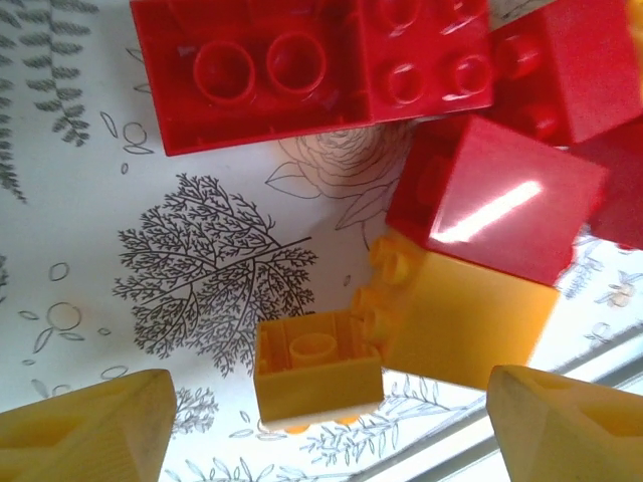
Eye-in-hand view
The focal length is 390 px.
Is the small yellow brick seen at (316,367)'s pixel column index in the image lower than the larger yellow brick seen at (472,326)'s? Yes
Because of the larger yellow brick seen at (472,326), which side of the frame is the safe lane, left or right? Left
